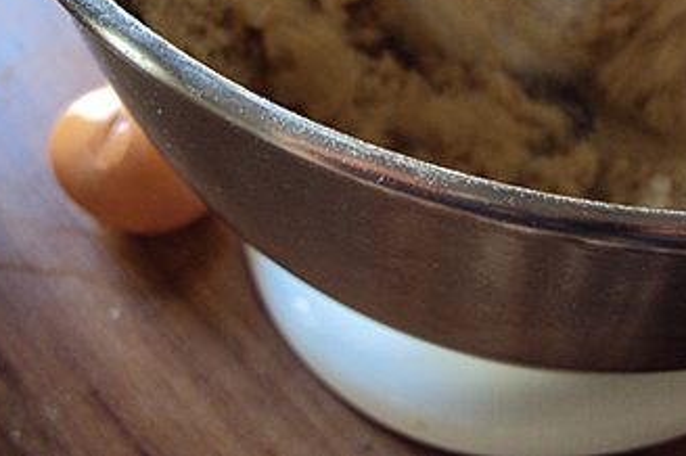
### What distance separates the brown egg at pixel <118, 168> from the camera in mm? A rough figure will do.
414

